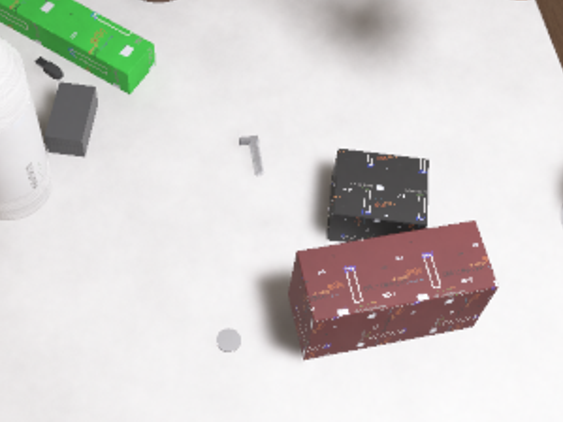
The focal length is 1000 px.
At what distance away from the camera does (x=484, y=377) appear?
2.961ft

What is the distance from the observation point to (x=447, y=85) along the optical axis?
3.442ft

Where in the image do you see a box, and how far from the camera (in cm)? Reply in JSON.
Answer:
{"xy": [390, 289], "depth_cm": 83.2}

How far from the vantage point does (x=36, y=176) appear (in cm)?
90.5

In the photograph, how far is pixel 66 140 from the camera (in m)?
0.95

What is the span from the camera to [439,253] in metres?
0.85

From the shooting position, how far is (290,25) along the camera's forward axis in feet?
3.52

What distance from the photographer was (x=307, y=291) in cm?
82.6

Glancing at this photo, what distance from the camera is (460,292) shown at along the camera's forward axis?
2.737ft
